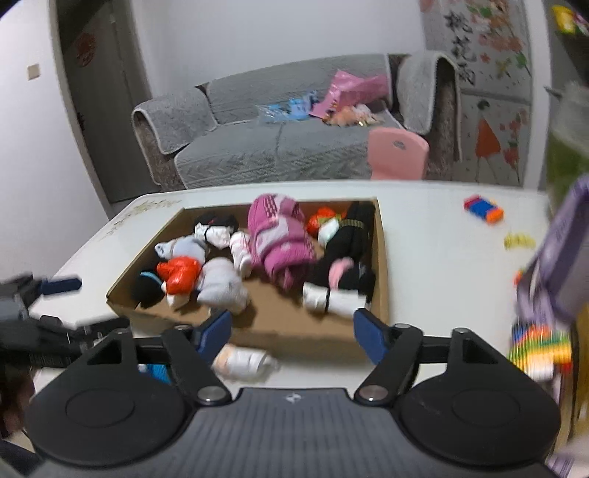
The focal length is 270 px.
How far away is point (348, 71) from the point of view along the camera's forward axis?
4.247 ft

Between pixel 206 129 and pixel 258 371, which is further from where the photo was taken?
pixel 206 129

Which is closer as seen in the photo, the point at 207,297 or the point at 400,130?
the point at 207,297

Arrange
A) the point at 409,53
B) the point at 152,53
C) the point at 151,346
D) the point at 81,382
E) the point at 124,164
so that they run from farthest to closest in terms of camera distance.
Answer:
the point at 124,164 → the point at 152,53 → the point at 409,53 → the point at 151,346 → the point at 81,382

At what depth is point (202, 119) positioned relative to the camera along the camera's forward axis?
1516 mm

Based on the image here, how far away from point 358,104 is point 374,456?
4.613 feet

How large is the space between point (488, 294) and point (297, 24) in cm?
179.0

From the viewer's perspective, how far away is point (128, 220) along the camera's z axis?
1.939 ft

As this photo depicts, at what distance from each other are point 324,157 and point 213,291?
96.9cm

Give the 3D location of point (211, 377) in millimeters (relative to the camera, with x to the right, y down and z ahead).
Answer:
(-21, 33, 64)

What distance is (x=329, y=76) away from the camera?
4.389ft

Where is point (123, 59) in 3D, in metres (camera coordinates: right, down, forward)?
(-1.312, -1.496, 1.436)

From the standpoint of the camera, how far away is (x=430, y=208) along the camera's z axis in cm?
41.0

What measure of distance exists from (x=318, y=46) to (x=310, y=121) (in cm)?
62.0

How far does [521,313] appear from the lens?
21.3 cm

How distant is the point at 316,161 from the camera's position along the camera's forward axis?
111.9 cm

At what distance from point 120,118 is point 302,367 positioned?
2.41 meters

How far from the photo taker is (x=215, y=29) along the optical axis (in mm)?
1360

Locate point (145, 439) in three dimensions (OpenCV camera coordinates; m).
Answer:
(-0.027, 0.036, 0.037)

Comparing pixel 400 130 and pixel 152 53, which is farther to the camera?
pixel 152 53

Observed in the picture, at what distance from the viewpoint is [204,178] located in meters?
1.31

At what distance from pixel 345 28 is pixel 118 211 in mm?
2311

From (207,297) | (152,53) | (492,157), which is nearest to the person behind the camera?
(207,297)
